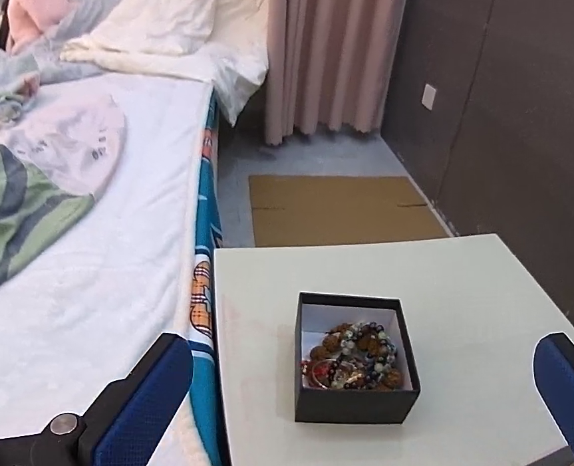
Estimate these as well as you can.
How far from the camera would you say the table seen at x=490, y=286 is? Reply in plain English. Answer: I'd say 51.0 cm.
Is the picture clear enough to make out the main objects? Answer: Yes, the scene is evenly lit and the main objects are easy to make out, though fine detail is a little soft.
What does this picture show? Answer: A pale tabletop holding an open black box of beaded jewelry stands beside a bed with white bedding, with a curtain and a dark wall behind.
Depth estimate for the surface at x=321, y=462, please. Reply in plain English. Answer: Looks like 31.6 cm.
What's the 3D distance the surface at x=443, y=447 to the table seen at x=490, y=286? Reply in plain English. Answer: I'd say 26.4 cm.
